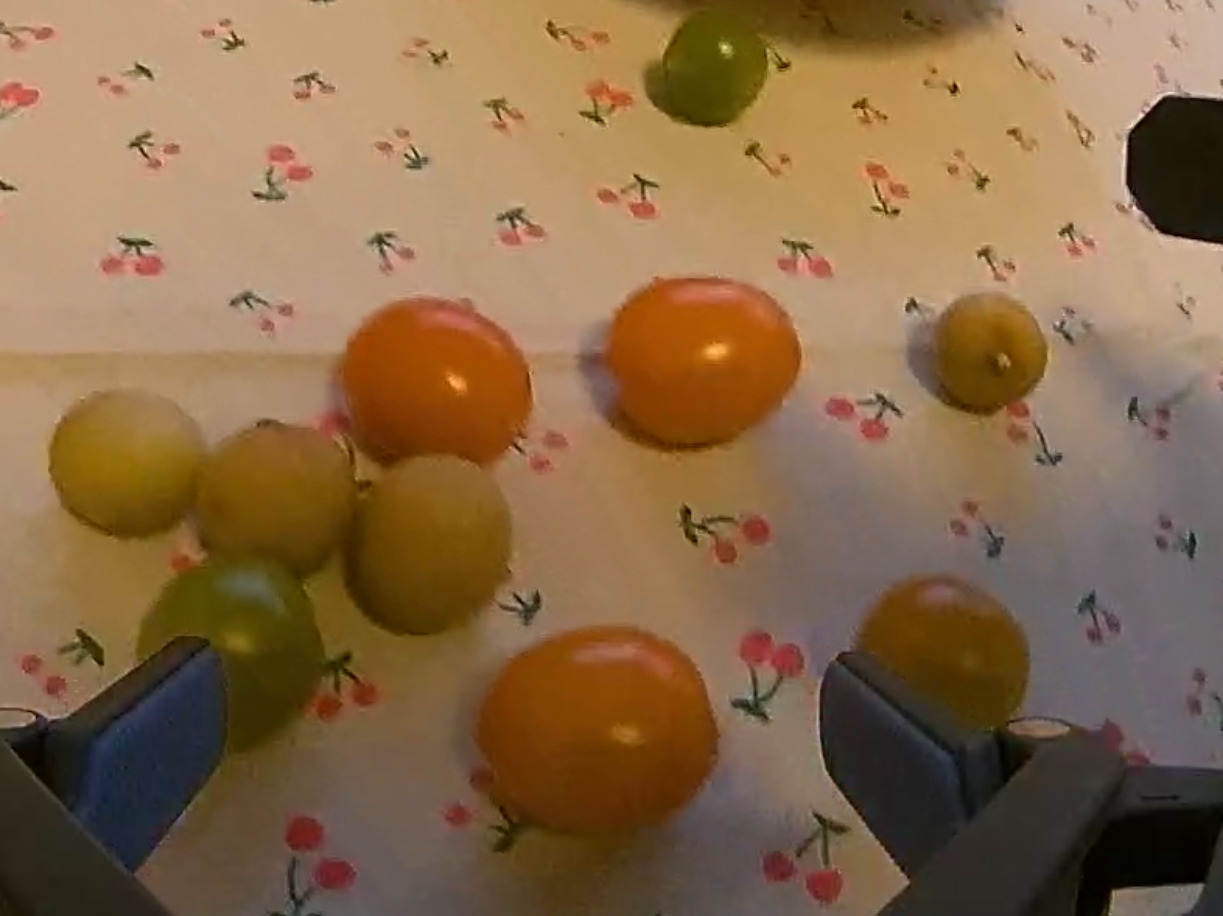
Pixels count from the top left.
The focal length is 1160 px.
> If the orange tomato at column 598, row 727 is tapped gently on its left side as the camera sees it, so it shifts a bit, are the green tomato at column 243, row 607 and the orange tomato at column 598, row 727 further apart or closer together afterwards?
a. further apart b. closer together
a. further apart
> If a pointer moved straight across the picture from left to right, would it pass the orange tomato at column 598, row 727 before the green tomato at column 243, row 607?
a. no b. yes
a. no
